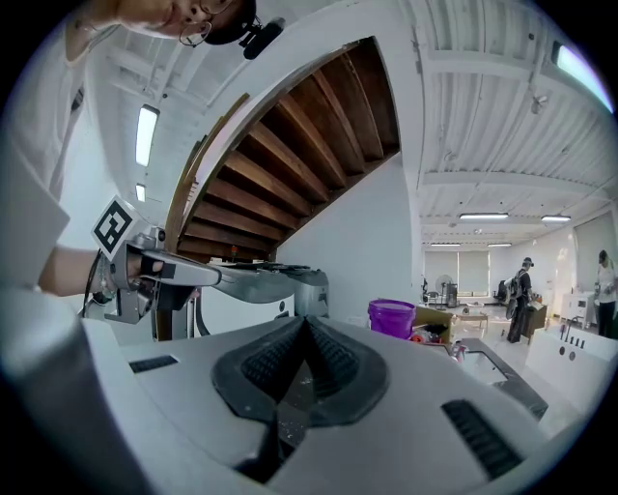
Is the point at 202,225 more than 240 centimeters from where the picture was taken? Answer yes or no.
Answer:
No
